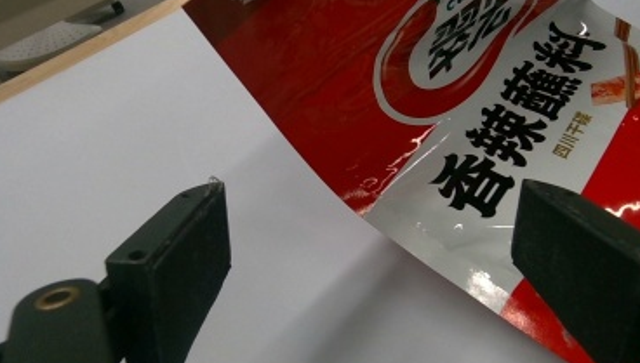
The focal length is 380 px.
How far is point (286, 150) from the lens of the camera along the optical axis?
0.225m

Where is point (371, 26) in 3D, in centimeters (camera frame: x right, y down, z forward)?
(1.7, -5.1, 12.4)

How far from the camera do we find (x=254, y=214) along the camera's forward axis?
19.9cm

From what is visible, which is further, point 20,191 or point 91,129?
point 91,129

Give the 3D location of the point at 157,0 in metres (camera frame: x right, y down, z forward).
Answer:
(-0.798, -0.890, 1.871)

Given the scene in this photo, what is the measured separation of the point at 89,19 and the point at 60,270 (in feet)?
6.366

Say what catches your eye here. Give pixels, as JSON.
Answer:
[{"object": "packet", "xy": [501, 84]}]

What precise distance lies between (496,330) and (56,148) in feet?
0.958

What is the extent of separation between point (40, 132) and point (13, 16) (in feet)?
3.712

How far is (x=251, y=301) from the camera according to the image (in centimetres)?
17.0

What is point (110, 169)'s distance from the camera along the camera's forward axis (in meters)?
0.243

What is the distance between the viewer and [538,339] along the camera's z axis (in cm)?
13.1

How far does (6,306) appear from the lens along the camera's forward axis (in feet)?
0.633

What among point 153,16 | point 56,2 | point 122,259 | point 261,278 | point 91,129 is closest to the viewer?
point 122,259

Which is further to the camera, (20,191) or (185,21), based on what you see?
(185,21)

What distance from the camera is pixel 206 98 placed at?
272 mm

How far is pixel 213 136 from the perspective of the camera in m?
0.245

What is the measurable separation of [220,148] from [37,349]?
0.193 metres
